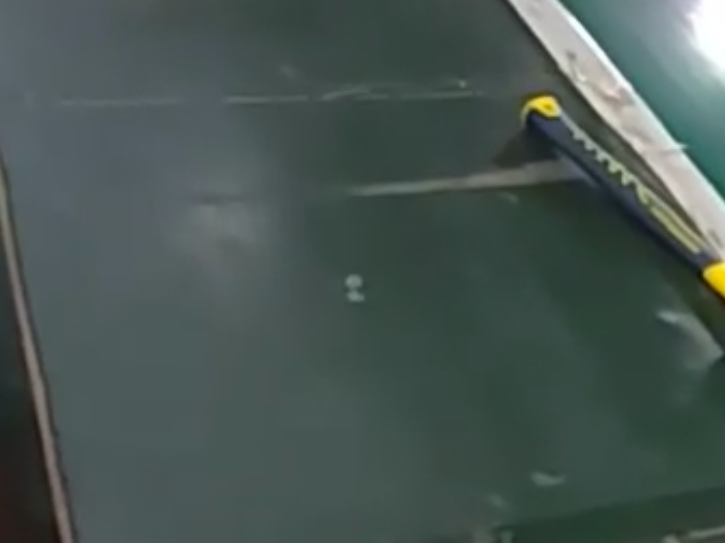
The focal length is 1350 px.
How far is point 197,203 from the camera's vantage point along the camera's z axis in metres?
0.790

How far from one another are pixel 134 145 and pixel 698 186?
366 millimetres

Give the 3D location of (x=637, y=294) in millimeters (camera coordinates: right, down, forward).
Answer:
(155, 13, 769)

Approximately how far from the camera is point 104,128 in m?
0.828

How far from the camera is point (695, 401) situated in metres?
0.715

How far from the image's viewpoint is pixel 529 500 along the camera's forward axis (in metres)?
0.653

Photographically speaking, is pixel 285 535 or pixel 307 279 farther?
pixel 307 279

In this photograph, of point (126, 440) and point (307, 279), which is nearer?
point (126, 440)

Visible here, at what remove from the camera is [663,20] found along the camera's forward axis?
1.965m

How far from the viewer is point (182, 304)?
72.8cm

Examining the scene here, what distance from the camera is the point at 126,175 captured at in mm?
802

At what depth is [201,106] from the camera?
0.860m

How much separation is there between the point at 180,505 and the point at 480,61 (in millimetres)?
458

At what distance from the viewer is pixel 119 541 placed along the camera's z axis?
0.590 m

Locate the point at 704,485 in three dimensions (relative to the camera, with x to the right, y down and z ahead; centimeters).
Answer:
(16.8, 10.5, 67.2)

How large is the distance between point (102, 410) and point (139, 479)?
2.00 inches

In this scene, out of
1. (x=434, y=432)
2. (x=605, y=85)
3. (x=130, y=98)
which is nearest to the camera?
(x=434, y=432)

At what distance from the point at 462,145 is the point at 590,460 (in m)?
0.265

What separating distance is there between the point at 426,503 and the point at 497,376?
0.101 m

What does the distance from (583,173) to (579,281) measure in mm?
104

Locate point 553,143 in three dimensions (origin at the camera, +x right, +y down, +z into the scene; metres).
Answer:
(0.122, -0.082, 0.870)

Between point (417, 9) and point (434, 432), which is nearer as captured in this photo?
point (434, 432)

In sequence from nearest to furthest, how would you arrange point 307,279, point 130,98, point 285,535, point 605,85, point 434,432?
1. point 285,535
2. point 434,432
3. point 307,279
4. point 130,98
5. point 605,85
